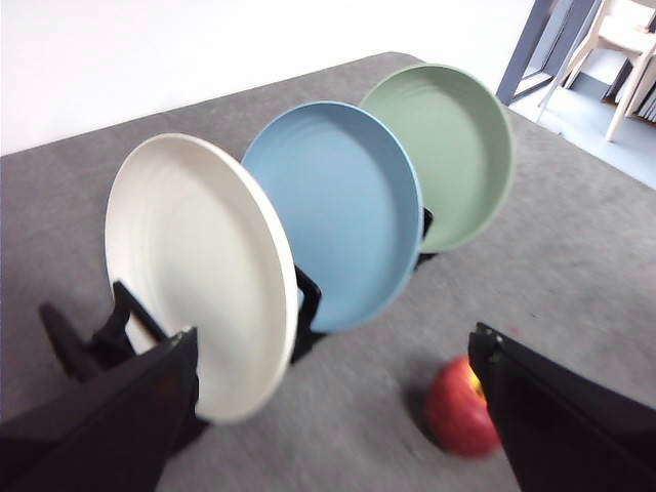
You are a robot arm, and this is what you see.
> Is the rack at (71, 338) beyond where the jaws end up after a 3.8 inches advance along their pointing direction?
yes
> Left or right: which way must the jaws travel to line up with the rack at (71, 338)?
left
> Work out how the tool tip must move in its own frame to touch the apple at (459, 410).
The fingertips need to go 3.7 inches right, 6.6 inches down and 6.8 inches forward.
